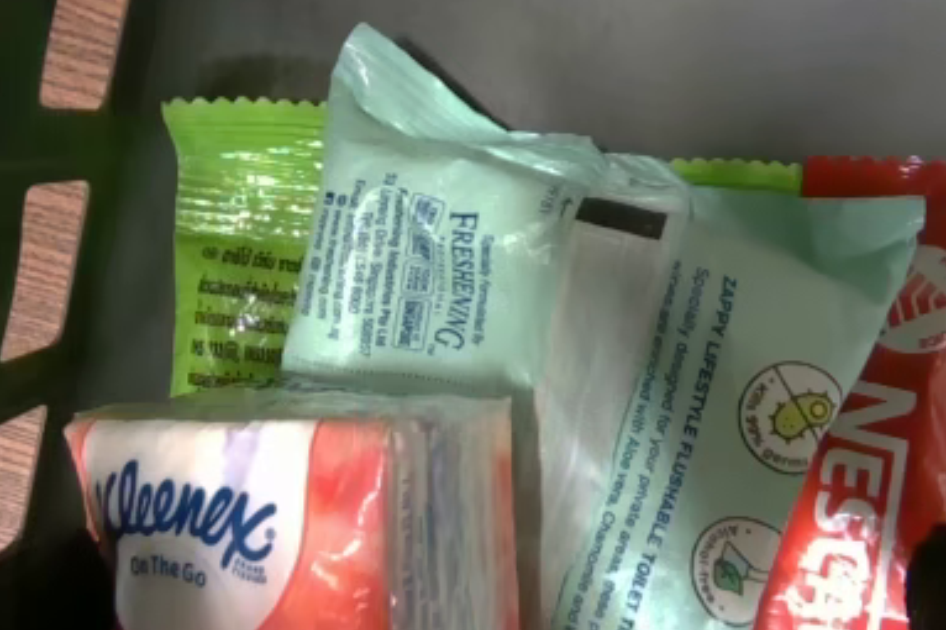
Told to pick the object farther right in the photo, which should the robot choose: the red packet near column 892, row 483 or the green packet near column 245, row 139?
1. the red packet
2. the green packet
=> 1
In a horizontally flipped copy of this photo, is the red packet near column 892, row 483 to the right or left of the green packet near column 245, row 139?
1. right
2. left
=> 2
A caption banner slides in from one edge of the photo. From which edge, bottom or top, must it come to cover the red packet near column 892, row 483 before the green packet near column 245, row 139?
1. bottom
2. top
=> 1
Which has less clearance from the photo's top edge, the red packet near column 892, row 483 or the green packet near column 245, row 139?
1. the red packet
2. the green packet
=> 2
